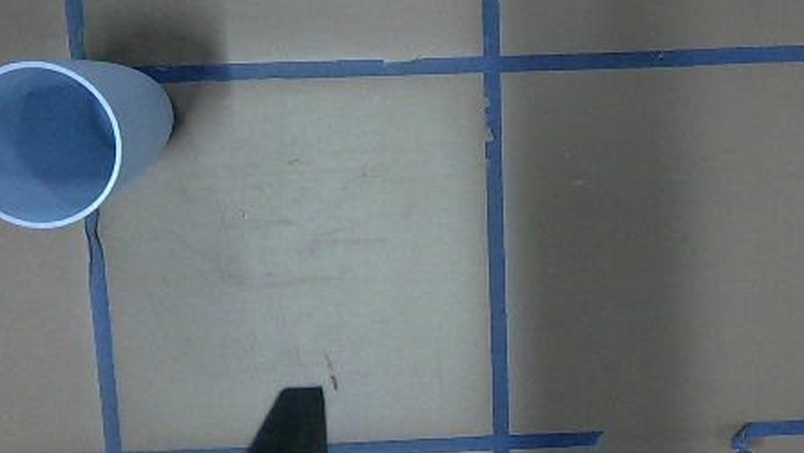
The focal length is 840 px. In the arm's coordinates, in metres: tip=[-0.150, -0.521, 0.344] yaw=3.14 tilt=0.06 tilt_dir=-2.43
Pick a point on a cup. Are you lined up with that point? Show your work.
Cup: at (53, 134)
Spot straight below the gripper: (507, 161)
Error right in the image: about -0.253 m
Error up in the image: about 0.026 m
Image right, in the arm's axes = (cos(yaw), sin(yaw)) = (cos(3.14), sin(3.14)) = (-1.000, 0.002)
Image up, in the arm's axes = (-sin(yaw), cos(yaw)) = (-0.002, -1.000)
Move = error right * image right + error up * image up = -0.253 * (-1.000, 0.002) + 0.026 * (-0.002, -1.000) = (0.253, -0.027) m
New position = tip + move = (-0.150, -0.521) + (0.253, -0.027) = (0.103, -0.548) m
Length of the move = sqrt(0.253^2 + (-0.027)^2) = 0.254 m
Lined up (within 0.02 m)? 0.254 >= 0.02, so no
